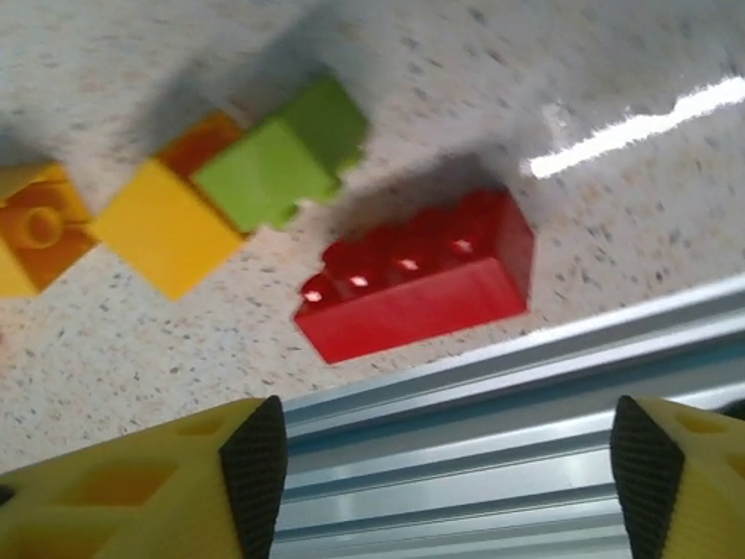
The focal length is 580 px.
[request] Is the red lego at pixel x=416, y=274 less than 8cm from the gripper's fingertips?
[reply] yes
